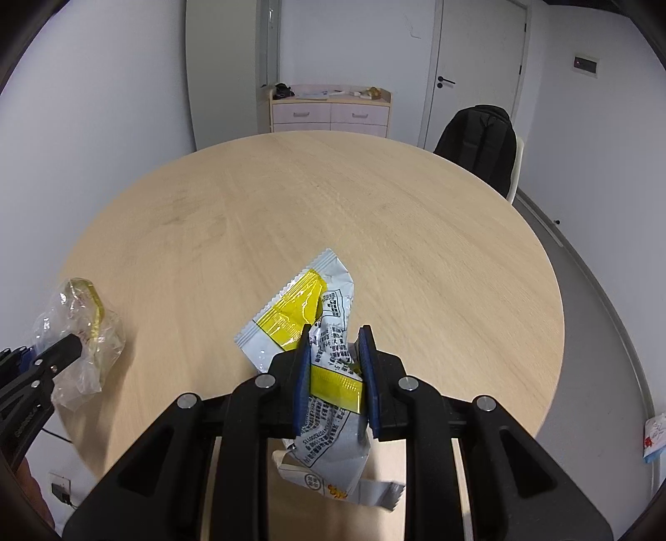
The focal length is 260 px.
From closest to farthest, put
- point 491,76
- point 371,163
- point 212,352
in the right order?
point 212,352
point 371,163
point 491,76

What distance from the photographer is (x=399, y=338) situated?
20.6 cm

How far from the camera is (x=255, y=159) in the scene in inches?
19.13

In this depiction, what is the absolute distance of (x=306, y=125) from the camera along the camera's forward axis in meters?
1.485

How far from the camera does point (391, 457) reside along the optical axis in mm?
137

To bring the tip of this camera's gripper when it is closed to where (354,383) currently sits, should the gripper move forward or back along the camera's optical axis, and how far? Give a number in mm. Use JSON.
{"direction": "back", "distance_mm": 36}

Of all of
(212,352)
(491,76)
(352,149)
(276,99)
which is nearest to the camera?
(212,352)

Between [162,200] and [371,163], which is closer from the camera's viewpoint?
[162,200]

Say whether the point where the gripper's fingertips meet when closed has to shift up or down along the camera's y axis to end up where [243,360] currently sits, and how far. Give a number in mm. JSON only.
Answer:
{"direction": "down", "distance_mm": 35}

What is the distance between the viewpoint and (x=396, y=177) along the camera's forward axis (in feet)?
1.421

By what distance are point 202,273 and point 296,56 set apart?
6.731 ft

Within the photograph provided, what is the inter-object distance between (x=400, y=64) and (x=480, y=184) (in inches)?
72.44

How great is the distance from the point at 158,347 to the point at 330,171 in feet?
1.271

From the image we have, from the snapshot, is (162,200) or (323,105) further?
(323,105)

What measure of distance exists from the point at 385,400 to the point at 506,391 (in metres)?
0.170

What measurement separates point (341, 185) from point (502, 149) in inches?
30.07

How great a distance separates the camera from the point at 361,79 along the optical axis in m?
1.628

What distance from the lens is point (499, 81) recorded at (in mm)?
1527

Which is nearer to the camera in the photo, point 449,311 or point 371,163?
point 449,311

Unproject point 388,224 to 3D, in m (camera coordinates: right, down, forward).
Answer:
(0.062, -0.060, 0.323)

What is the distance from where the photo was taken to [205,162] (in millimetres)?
492

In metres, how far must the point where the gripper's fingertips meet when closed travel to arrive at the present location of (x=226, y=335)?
0.122

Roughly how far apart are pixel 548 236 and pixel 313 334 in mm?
2466

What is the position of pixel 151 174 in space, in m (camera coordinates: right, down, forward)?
(-0.459, -0.237, 0.468)

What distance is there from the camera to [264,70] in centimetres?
109.2

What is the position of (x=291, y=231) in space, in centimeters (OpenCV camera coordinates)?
(-5.9, -4.9, 30.5)

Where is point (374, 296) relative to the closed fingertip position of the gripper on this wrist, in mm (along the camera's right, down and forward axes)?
(31, -13, 109)
